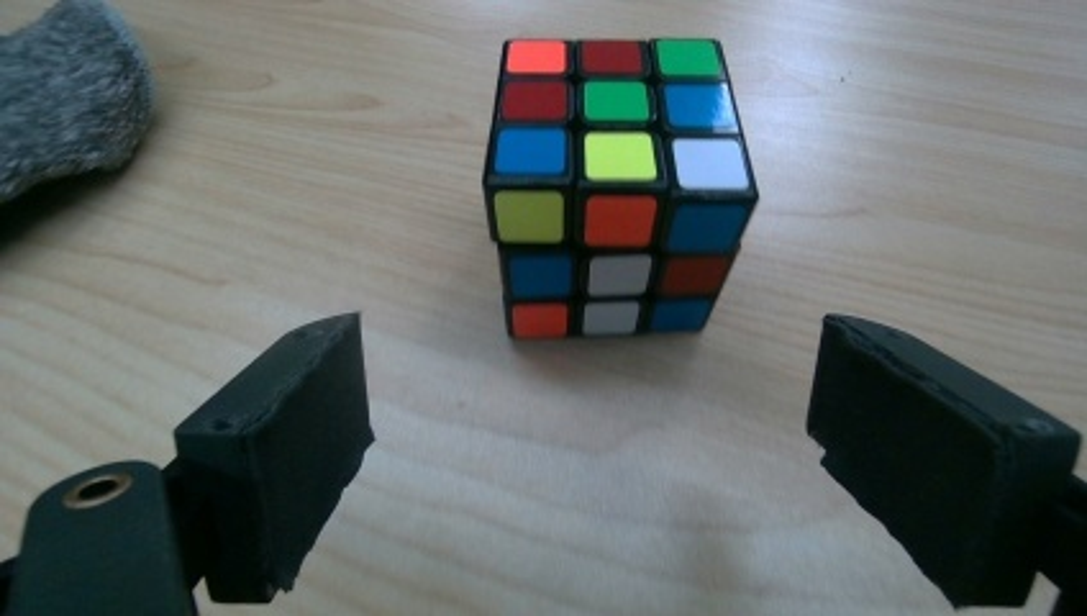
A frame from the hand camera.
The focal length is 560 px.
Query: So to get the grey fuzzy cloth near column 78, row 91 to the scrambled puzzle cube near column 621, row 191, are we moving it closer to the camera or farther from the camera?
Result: closer
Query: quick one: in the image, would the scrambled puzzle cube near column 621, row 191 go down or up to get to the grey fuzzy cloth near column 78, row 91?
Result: up
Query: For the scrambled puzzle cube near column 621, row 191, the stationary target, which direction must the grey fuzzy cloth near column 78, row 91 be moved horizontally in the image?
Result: right
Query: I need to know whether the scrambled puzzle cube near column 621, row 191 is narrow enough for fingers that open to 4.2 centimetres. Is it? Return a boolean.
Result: false
